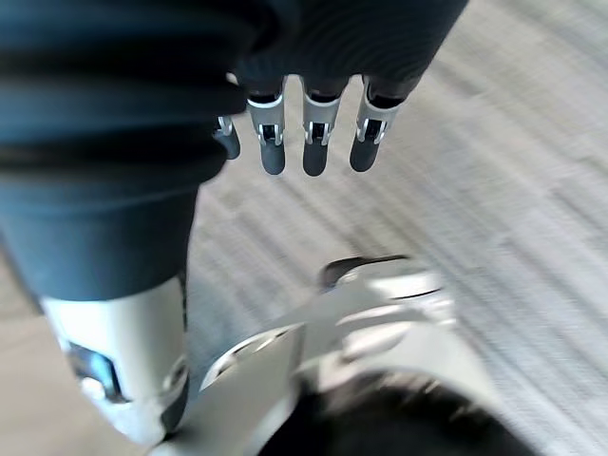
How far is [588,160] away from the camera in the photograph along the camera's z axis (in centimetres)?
51.5

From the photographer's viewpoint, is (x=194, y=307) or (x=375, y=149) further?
(x=194, y=307)

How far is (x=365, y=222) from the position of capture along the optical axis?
1.978 ft

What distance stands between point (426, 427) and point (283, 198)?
555 millimetres

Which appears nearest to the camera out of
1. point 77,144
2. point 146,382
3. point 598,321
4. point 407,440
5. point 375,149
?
point 77,144

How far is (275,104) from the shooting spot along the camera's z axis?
13.3 centimetres

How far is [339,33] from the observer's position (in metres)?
0.063

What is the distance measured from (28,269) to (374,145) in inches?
5.86

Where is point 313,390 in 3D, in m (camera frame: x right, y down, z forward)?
(0.009, 0.076, 0.143)

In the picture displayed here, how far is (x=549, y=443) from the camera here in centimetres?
51.8

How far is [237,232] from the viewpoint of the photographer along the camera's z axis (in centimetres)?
66.5

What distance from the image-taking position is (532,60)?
549 mm

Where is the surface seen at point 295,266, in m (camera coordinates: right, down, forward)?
(-0.001, 0.059, 0.626)

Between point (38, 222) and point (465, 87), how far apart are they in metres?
0.717

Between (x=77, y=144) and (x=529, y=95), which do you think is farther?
(x=529, y=95)

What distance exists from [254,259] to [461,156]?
478 mm

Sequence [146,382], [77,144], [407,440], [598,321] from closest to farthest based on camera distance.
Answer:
[77,144] → [146,382] → [407,440] → [598,321]

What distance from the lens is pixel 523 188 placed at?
54.0 centimetres

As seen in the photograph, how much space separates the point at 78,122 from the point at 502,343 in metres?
0.683

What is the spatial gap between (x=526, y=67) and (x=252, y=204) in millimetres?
616

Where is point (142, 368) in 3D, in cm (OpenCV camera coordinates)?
(-3.7, 3.1, 6.9)

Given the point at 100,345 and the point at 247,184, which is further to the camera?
the point at 247,184

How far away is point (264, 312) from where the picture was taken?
0.624 metres
